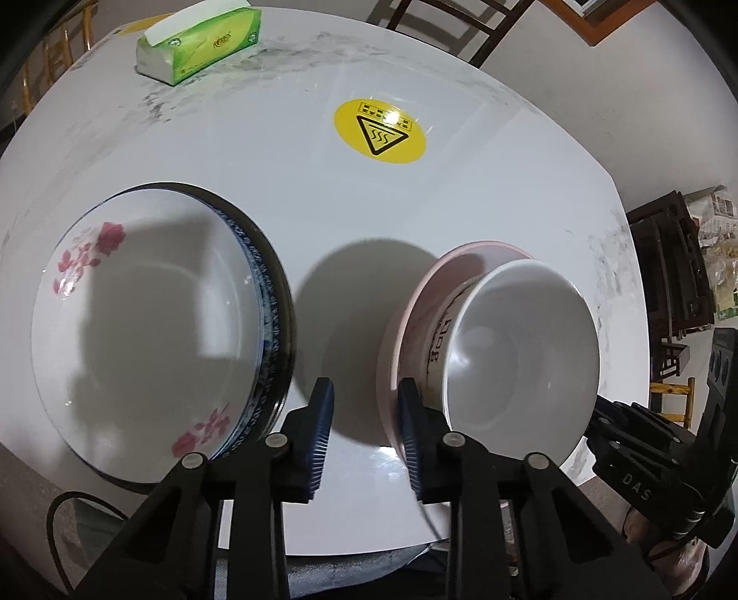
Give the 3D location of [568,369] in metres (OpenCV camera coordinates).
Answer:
(0.126, 0.035, 0.142)

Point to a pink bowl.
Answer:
(406, 323)

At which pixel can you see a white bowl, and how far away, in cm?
(521, 360), 16.5 cm

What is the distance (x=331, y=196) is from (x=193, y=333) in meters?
0.142

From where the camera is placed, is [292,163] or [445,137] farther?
[445,137]

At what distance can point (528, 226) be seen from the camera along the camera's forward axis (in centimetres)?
28.4

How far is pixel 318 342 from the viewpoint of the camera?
18.5 cm

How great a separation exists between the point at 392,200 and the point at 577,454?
375 mm

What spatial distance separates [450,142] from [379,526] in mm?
378

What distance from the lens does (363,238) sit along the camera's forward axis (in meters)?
0.210

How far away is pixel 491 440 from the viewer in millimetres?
153

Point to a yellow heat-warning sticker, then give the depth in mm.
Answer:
(378, 131), 238 mm

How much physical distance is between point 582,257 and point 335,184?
359 millimetres

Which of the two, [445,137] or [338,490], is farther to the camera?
[445,137]

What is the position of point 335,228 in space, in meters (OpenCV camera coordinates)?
(-0.024, -0.063, 0.204)

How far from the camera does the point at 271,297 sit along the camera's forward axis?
6.10 inches

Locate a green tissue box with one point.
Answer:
(200, 39)

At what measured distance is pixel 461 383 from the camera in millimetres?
171

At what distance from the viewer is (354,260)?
204mm

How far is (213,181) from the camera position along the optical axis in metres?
0.179

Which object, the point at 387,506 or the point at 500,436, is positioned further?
the point at 387,506
